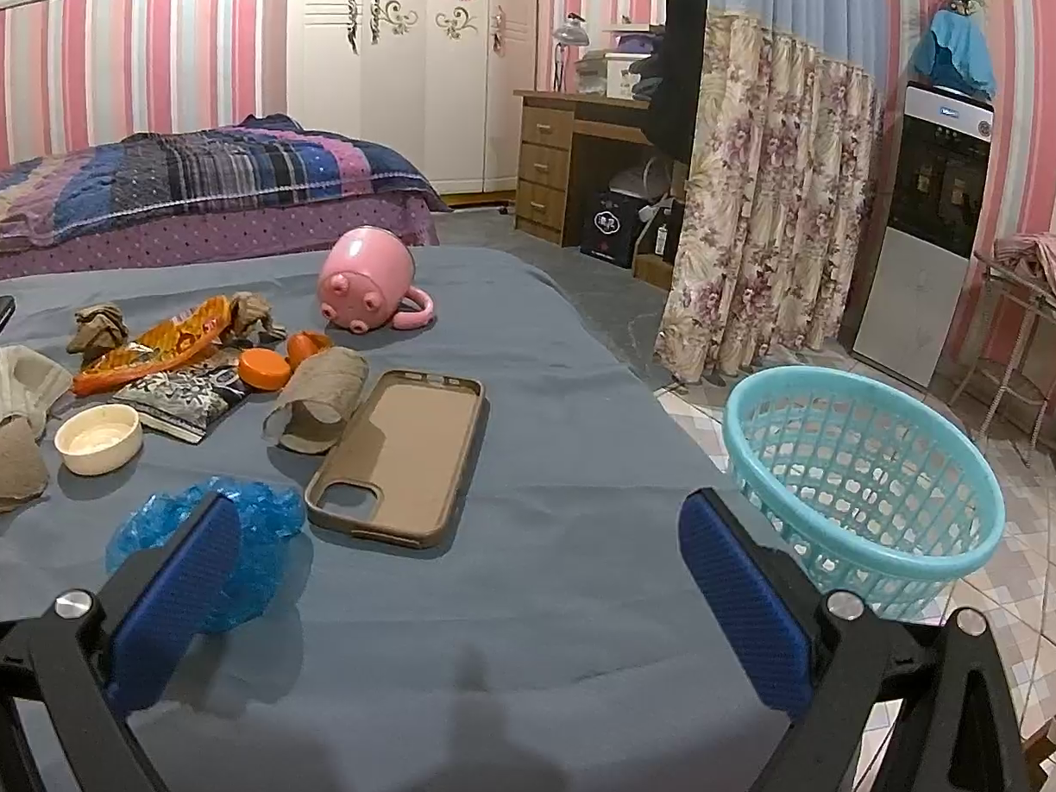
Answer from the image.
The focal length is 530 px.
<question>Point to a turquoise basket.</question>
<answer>x=865, y=487</answer>
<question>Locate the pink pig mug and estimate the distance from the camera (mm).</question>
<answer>x=369, y=280, 422 millimeters</answer>
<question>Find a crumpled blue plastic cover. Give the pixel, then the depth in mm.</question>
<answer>x=264, y=559, 194 millimeters</answer>
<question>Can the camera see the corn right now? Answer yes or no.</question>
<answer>no</answer>
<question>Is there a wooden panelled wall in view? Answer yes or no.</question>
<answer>no</answer>
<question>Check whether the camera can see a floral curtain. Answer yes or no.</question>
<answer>yes</answer>
